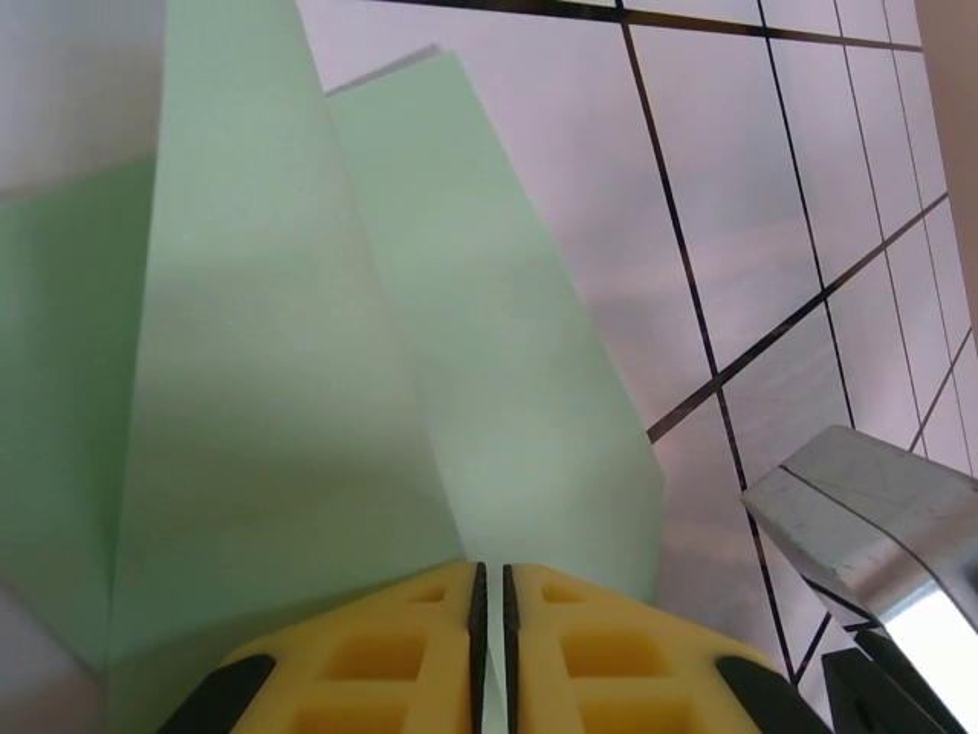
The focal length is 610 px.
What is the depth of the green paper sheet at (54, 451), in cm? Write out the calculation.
Physical size ≈ 4.9 cm
Opposite edges: (41, 618), (77, 181)
Apparent size = √((77 − 41)² + (618 − 181)²) = 438 px
Distance from the camera = focal length × physical size / apparent size = 610 × 4.9 / 438 = 6.8 cm
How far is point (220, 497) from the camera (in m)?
0.08
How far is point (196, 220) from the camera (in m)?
0.08
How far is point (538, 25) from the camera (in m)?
0.13
